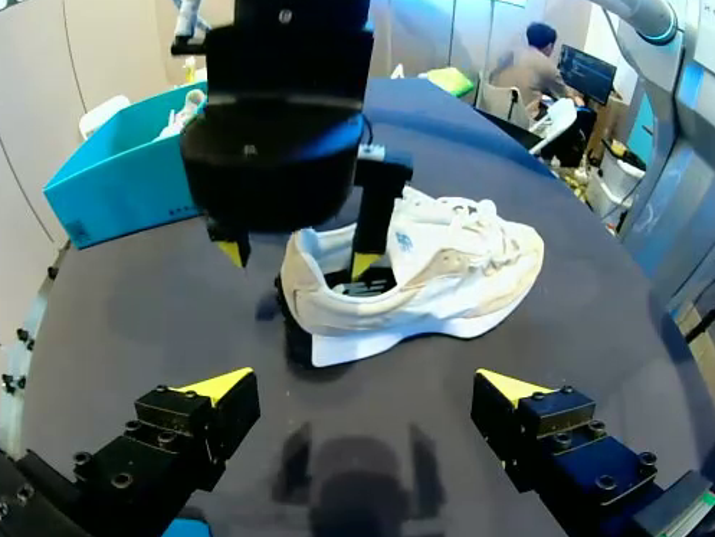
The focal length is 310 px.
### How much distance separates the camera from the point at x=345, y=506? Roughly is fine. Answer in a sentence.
The point at x=345, y=506 appears at a camera distance of 19 cm.

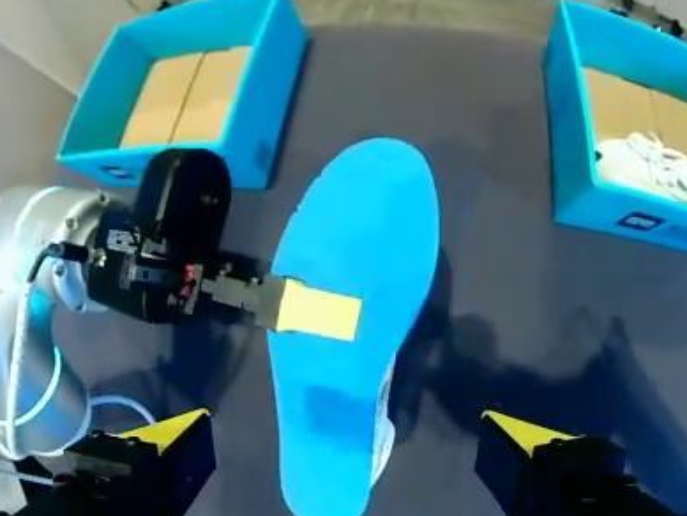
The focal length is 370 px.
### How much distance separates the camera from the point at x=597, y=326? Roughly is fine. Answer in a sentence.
The point at x=597, y=326 appears at a camera distance of 41 cm.

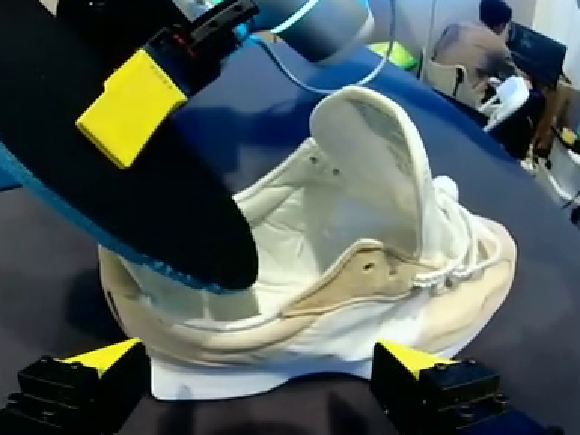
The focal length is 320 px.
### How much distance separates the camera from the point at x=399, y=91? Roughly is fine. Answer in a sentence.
The point at x=399, y=91 appears at a camera distance of 59 cm.

